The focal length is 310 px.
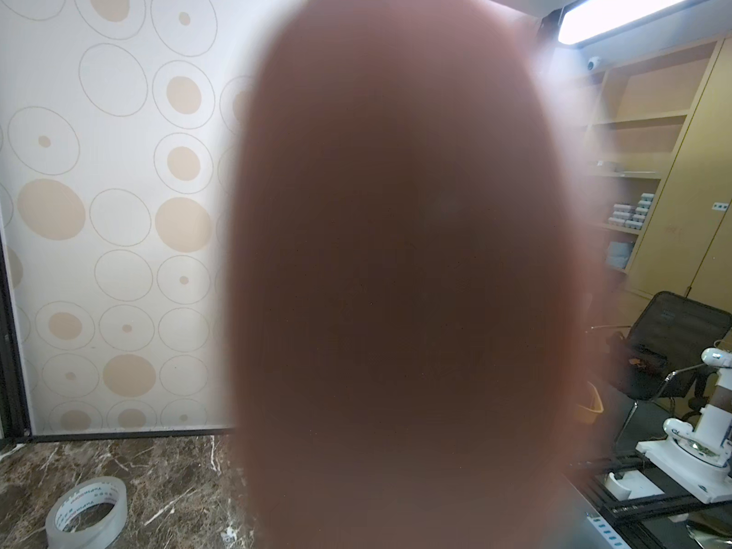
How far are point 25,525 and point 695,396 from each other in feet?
10.366

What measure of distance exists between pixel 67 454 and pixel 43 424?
0.511 ft

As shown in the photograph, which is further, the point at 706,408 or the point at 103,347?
the point at 706,408

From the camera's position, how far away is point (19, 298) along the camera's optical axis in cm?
56.3

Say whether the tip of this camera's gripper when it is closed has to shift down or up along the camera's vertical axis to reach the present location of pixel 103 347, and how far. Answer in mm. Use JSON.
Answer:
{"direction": "down", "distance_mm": 98}

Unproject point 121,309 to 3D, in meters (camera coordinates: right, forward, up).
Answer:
(-0.517, 0.620, -0.068)

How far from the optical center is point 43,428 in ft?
2.119

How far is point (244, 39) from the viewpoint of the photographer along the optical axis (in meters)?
0.544

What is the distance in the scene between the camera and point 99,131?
52.4cm

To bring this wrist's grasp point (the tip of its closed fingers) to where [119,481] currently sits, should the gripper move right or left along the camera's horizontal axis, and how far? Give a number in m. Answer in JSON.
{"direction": "left", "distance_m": 0.420}

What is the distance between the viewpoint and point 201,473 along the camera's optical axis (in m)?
0.592

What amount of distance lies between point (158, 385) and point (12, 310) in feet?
0.987

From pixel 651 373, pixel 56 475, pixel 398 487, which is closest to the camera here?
pixel 398 487

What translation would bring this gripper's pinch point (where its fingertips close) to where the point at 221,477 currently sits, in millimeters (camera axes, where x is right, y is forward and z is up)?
(-282, 499, -326)

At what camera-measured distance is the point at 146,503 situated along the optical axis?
522 mm

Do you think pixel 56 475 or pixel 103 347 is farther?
pixel 103 347

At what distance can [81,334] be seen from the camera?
0.613m

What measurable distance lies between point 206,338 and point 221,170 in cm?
35.4

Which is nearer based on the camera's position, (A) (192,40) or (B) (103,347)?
(A) (192,40)

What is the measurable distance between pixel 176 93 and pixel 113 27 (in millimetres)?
121

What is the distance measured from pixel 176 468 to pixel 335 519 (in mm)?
716

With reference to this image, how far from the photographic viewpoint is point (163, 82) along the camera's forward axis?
1.734 feet

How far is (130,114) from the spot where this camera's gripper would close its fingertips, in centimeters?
68.3

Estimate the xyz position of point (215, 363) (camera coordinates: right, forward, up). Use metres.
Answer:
(-0.360, 0.712, -0.198)

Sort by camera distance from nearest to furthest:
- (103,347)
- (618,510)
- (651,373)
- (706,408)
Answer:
(103,347) → (618,510) → (706,408) → (651,373)

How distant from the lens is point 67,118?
1.661 ft

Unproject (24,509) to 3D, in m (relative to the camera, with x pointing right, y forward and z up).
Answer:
(-0.563, 0.473, -0.362)
